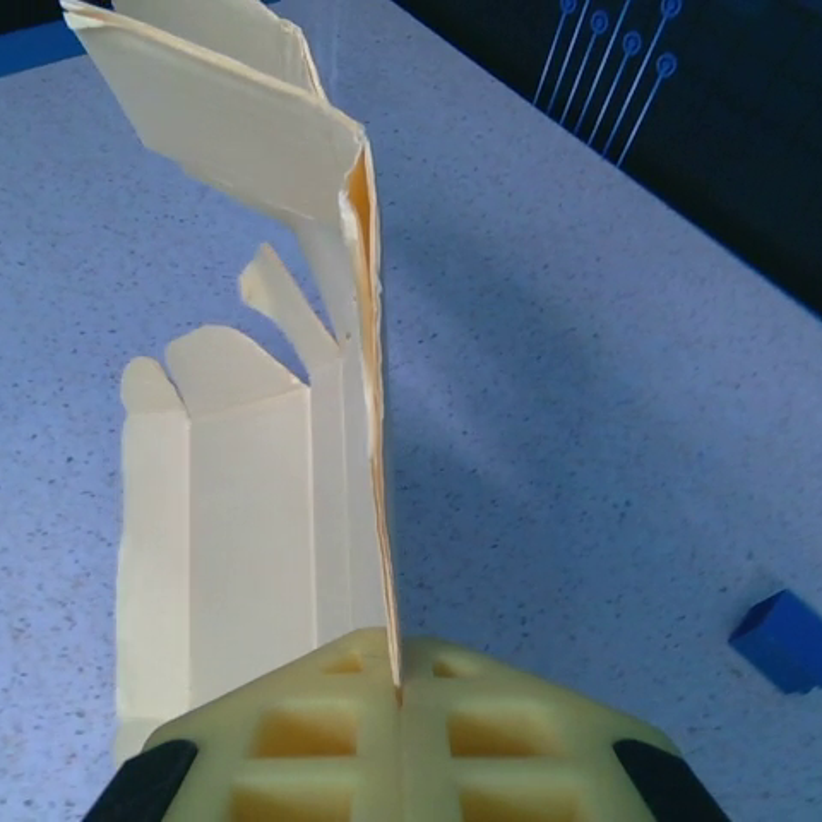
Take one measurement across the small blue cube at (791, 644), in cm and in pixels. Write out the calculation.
Real span ≈ 4.3 cm
Edge pixels: (764, 676), (818, 615)
Apparent span = √((818 - 764)² + (676 - 615)²) = 81 px
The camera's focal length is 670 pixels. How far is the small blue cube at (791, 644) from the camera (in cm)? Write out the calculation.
Depth = focal length × real span / apparent span = 670 × 4.3 / 81 = 35.6 cm
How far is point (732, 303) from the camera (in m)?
0.523
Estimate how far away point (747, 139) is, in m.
0.527
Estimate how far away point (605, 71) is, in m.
0.590
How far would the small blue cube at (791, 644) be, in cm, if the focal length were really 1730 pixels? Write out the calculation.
Depth = focal length × real span / apparent span = 1730 × 4.3 / 81 = 91.8 cm
